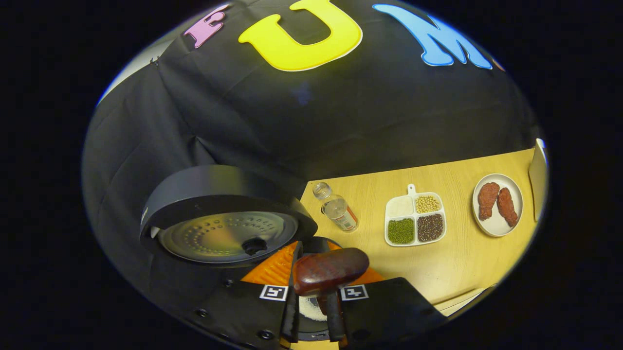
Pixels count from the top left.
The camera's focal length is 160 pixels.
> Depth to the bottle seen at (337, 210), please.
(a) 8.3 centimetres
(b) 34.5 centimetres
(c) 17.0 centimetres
b
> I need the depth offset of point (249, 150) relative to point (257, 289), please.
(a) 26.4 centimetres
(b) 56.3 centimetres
b
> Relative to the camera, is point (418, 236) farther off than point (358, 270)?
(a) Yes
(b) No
a
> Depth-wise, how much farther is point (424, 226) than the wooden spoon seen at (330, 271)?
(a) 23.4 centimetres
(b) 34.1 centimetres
a
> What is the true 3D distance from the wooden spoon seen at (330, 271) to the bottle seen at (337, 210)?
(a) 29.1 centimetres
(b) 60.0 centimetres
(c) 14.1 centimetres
a
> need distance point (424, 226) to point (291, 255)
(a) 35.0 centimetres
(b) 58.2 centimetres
a
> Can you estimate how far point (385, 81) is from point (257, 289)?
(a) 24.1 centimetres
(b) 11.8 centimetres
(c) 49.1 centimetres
c
